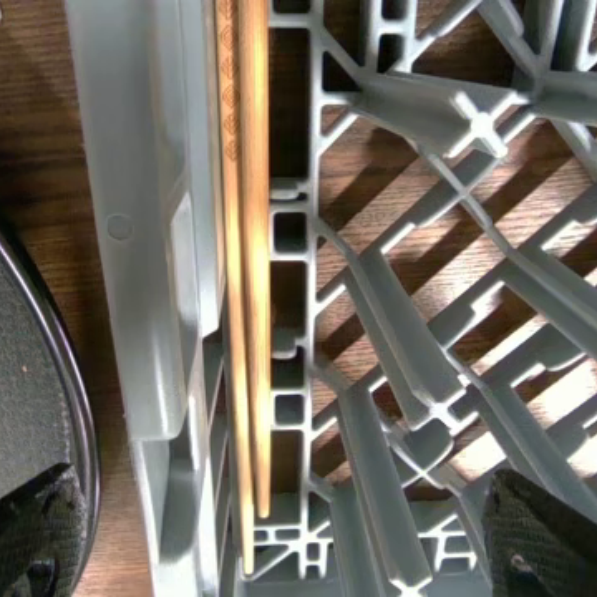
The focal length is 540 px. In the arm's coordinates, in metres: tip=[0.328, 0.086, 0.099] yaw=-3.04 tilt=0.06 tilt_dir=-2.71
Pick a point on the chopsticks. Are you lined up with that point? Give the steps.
Chopsticks: at (244, 249)
Where the gripper would land: (262, 307)
Offset right in the image ~ -0.005 m
Offset up in the image ~ 0.019 m
Image right, in the arm's axes = (cos(yaw), sin(yaw)) = (cos(-3.04), sin(-3.04)) = (-0.995, -0.101)
Image up, in the arm's axes = (-sin(yaw), cos(yaw)) = (0.101, -0.995)
Move = offset right * image right + offset up * image up = -0.005 * (-0.995, -0.101) + 0.019 * (0.101, -0.995) = (0.007, -0.018) m
Target = tip + move = (0.328, 0.086) + (0.007, -0.018) = (0.335, 0.068) m
Distance to move = sqrt(0.007**2 + (-0.018)**2) = 0.019 m
Lined up (within 0.02 m)? 0.019 < 0.02, so yes
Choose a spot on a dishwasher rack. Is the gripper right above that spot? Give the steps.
Dishwasher rack: at (148, 249)
Where the gripper would land: (262, 307)
Offset right in the image ~ -0.020 m
Offset up in the image ~ 0.044 m
Image right, in the arm's axes = (cos(yaw), sin(yaw)) = (cos(-3.04), sin(-3.04)) = (-0.995, -0.101)
Image up, in the arm's axes = (-sin(yaw), cos(yaw)) = (0.101, -0.995)
Move = offset right * image right + offset up * image up = -0.020 * (-0.995, -0.101) + 0.044 * (0.101, -0.995) = (0.024, -0.042) m
Target = tip + move = (0.328, 0.086) + (0.024, -0.042) = (0.352, 0.044) m
Distance to move = sqrt(0.024**2 + (-0.042)**2) = 0.048 m
Lined up (within 0.02 m)? 0.048 >= 0.02, so no
